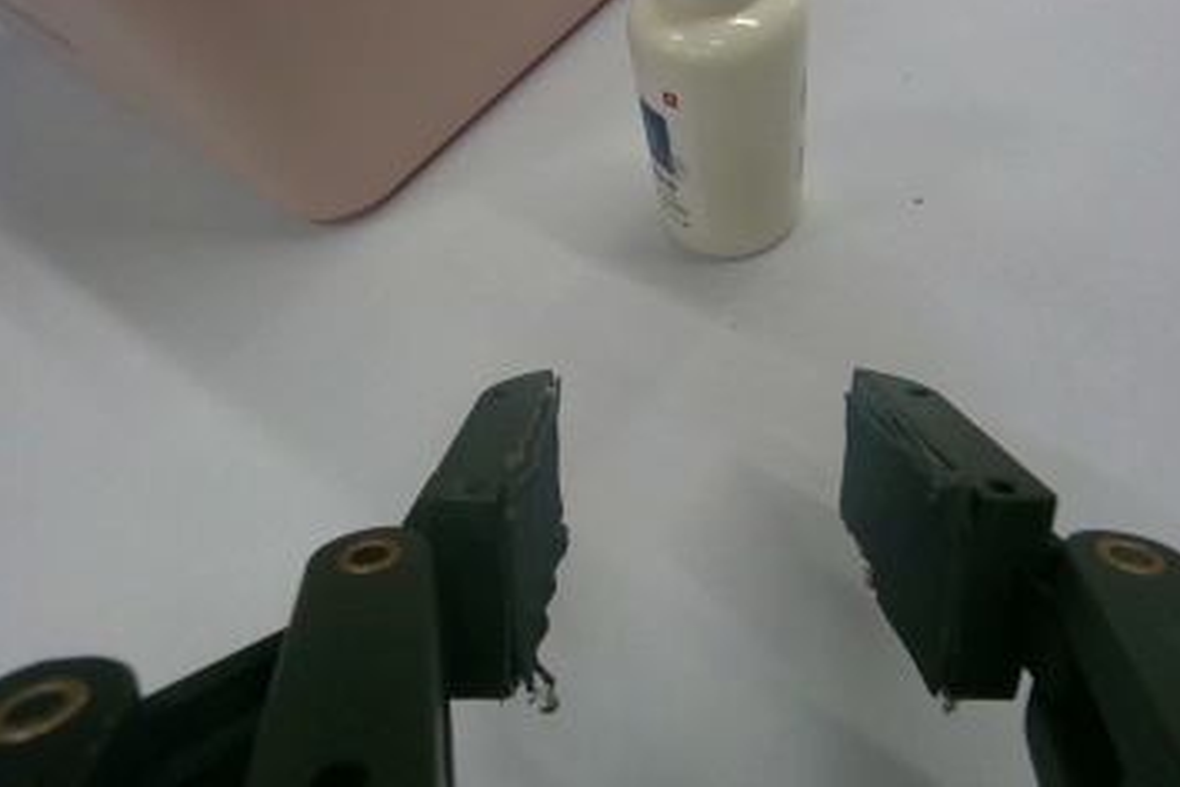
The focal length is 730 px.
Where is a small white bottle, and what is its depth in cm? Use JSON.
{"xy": [721, 115], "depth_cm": 12.4}
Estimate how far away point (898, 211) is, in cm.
15.7
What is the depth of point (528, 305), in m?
0.16
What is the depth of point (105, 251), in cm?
19.5
